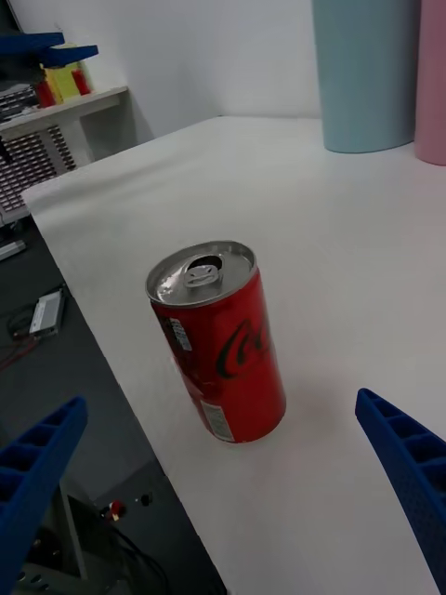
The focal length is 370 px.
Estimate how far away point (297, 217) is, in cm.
42.0
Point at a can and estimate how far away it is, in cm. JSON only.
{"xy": [213, 312], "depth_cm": 14.9}
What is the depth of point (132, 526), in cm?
86.9
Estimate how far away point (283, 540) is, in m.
0.161
